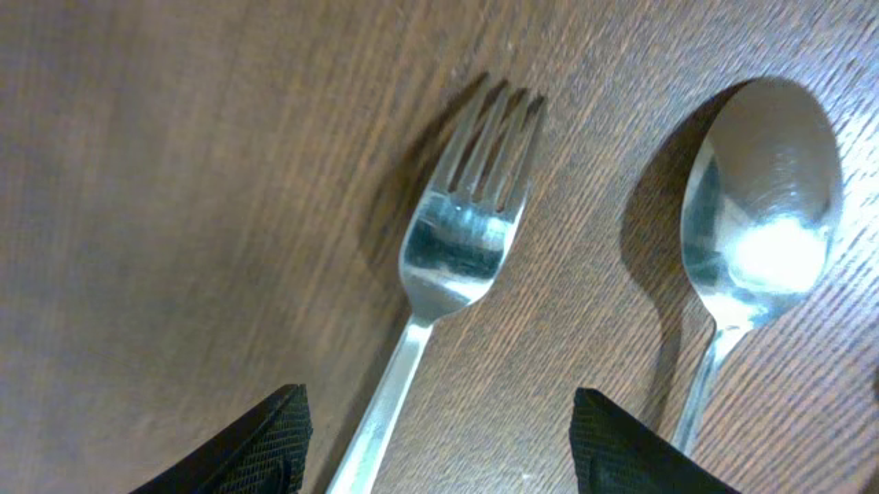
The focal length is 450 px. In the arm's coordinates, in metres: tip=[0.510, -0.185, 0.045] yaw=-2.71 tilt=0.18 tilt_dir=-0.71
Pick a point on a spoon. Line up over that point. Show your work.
Spoon: at (764, 184)
Where the gripper would land: (447, 320)
Offset right in the image: about 0.086 m
Offset up in the image: about 0.043 m
Image right, in the arm's axes = (cos(yaw), sin(yaw)) = (cos(-2.71), sin(-2.71)) = (-0.908, -0.418)
Image up, in the arm's axes = (-sin(yaw), cos(yaw)) = (0.418, -0.908)
Move = offset right * image right + offset up * image up = 0.086 * (-0.908, -0.418) + 0.043 * (0.418, -0.908) = (-0.060, -0.075) m
Goal = tip + move = (0.510, -0.185) + (-0.060, -0.075) = (0.450, -0.260) m
Distance to move = sqrt((-0.060)^2 + (-0.075)^2) = 0.096 m
Already lined up (within 0.02 m)? 0.096 >= 0.02, so no
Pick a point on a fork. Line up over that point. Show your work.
Fork: at (471, 205)
Where the gripper would land: (447, 320)
Offset right in the image: about 0.007 m
Offset up in the image: about 0.036 m
Image right, in the arm's axes = (cos(yaw), sin(yaw)) = (cos(-2.71), sin(-2.71)) = (-0.908, -0.418)
Image up, in the arm's axes = (-sin(yaw), cos(yaw)) = (0.418, -0.908)
Move = offset right * image right + offset up * image up = 0.007 * (-0.908, -0.418) + 0.036 * (0.418, -0.908) = (0.009, -0.036) m
Goal = tip + move = (0.510, -0.185) + (0.009, -0.036) = (0.519, -0.221) m
Distance to move = sqrt(0.009^2 + (-0.036)^2) = 0.037 m
Already lined up (within 0.02 m)? 0.037 >= 0.02, so no
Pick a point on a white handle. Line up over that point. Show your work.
White handle: at (361, 461)
Where the gripper would land: (447, 320)
Offset right in the image: about -0.029 m
Offset up in the image: about -0.057 m
Image right, in the arm's axes = (cos(yaw), sin(yaw)) = (cos(-2.71), sin(-2.71)) = (-0.908, -0.418)
Image up, in the arm's axes = (-sin(yaw), cos(yaw)) = (0.418, -0.908)
Move = offset right * image right + offset up * image up = -0.029 * (-0.908, -0.418) + (-0.057) * (0.418, -0.908) = (0.003, 0.064) m
Goal = tip + move = (0.510, -0.185) + (0.003, 0.064) = (0.513, -0.121) m
Distance to move = sqrt(0.003^2 + 0.064^2) = 0.064 m
Already lined up (within 0.02 m)? 0.064 >= 0.02, so no
